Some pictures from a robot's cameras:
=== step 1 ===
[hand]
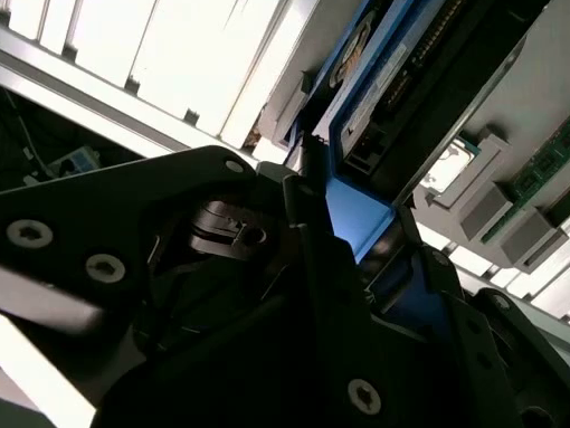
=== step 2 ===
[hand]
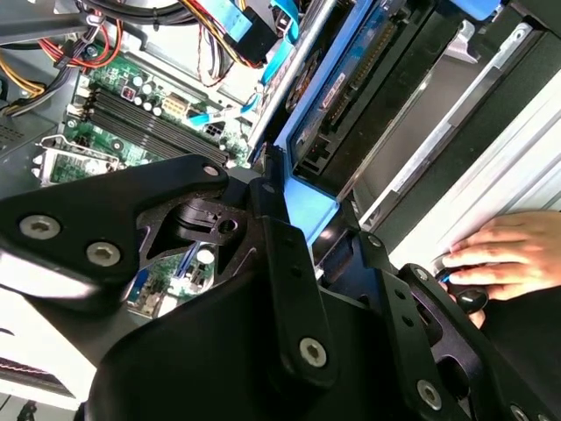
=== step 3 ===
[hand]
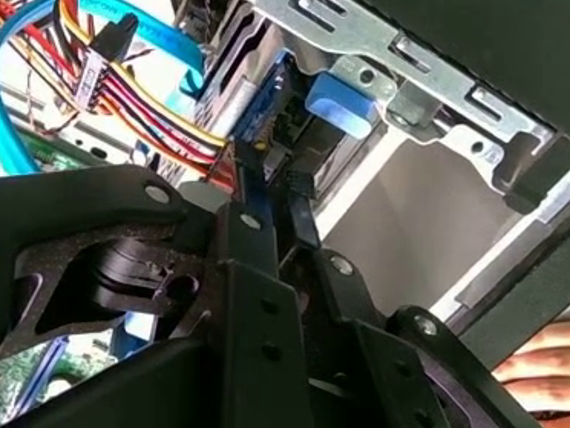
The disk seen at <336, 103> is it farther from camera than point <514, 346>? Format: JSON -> {"answer": false}
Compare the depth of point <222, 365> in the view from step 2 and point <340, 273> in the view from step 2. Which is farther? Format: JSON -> {"answer": "point <340, 273> in the view from step 2"}
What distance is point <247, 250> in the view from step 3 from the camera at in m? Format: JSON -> {"answer_m": 0.109}
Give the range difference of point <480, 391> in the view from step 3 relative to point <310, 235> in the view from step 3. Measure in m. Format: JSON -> {"answer_m": -0.025}
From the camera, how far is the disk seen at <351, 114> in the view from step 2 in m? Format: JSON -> {"answer_m": 0.134}
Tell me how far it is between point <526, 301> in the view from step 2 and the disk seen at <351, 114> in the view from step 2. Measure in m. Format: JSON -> {"answer_m": 0.518}
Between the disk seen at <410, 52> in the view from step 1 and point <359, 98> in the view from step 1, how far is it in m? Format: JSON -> {"answer_m": 0.024}
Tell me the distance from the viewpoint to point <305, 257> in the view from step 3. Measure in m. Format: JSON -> {"answer_m": 0.131}
